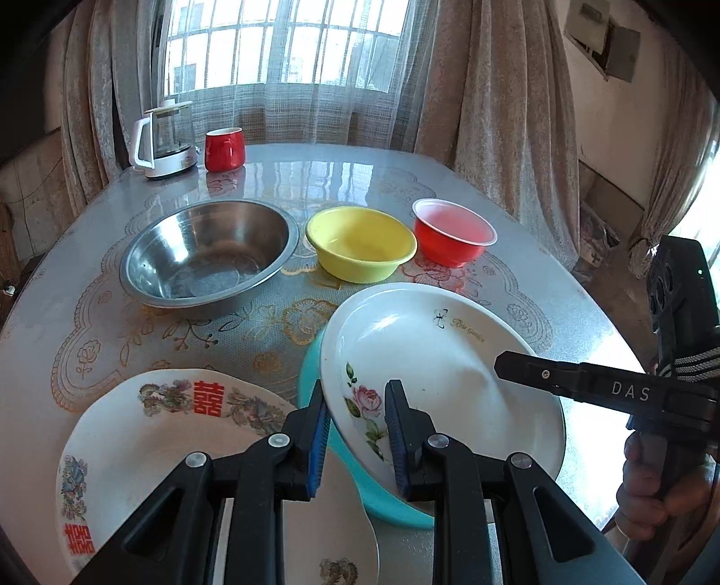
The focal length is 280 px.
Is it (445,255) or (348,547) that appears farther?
(445,255)

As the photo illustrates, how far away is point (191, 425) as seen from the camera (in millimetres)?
137

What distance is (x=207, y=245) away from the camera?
0.889 feet

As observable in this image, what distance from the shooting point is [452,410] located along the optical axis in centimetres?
14.7

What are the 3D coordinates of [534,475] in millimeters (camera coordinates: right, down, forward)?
(49, 45, 56)

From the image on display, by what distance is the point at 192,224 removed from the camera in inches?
10.03

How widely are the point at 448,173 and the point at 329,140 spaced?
1.642ft

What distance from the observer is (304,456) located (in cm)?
7.3

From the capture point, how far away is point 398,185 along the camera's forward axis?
518 millimetres

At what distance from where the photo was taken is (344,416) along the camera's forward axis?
0.323 feet

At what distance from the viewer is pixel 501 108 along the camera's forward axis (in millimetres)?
674

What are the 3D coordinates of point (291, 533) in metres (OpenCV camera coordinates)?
(-0.037, 0.120, 0.113)

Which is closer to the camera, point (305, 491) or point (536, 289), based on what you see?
point (305, 491)

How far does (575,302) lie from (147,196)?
2.581 feet

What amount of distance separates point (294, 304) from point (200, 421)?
0.14 meters

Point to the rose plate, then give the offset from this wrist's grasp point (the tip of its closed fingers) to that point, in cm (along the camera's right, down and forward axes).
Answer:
[432,356], offset (4.7, -0.8, 3.8)

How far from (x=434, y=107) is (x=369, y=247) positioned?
0.84 meters

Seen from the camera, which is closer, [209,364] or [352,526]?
[352,526]
